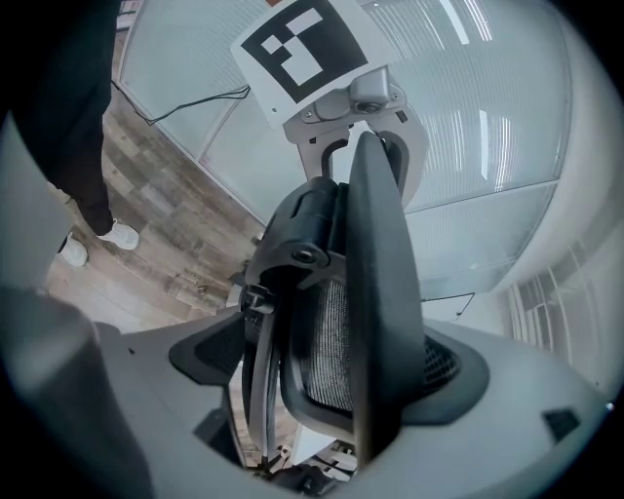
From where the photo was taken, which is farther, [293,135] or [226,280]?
[226,280]

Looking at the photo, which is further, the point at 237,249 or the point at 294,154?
the point at 237,249

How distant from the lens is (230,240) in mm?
1007

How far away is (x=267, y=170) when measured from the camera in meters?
0.851

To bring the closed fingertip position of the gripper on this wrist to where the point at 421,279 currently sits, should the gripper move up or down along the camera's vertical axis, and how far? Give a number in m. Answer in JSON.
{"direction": "down", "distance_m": 0.339}

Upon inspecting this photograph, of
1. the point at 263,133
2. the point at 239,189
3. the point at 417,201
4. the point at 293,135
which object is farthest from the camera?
the point at 239,189

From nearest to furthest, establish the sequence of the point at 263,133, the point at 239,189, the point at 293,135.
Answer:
the point at 293,135 → the point at 263,133 → the point at 239,189

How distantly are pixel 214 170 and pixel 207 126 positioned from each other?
1.088 feet

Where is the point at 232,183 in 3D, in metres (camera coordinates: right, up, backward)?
(-0.616, 0.481, -0.982)

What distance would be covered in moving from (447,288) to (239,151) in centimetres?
277.2

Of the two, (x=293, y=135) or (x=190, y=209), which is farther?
(x=190, y=209)

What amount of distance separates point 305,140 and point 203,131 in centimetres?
105.7

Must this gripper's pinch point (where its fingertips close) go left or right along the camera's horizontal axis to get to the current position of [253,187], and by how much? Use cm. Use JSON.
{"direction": "left", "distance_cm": 43.7}

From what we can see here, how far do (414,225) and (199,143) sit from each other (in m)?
1.611

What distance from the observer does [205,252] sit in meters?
0.848

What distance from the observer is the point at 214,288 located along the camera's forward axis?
85.6cm

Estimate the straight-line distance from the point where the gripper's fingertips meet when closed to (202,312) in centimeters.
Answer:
102.2

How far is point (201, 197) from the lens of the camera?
2.809 feet

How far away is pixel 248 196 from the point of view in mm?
1061

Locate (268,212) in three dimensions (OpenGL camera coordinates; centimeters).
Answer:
(-37.6, 28.5, -117.5)

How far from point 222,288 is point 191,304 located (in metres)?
0.232

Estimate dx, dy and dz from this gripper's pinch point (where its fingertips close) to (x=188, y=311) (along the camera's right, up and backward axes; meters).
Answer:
(-0.753, -0.337, -0.585)

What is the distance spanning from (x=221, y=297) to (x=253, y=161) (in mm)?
928

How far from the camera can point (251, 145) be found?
72.7 centimetres

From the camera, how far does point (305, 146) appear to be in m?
0.130

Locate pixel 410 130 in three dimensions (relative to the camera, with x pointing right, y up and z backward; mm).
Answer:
(92, 111, -102)

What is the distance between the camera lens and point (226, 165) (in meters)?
0.856
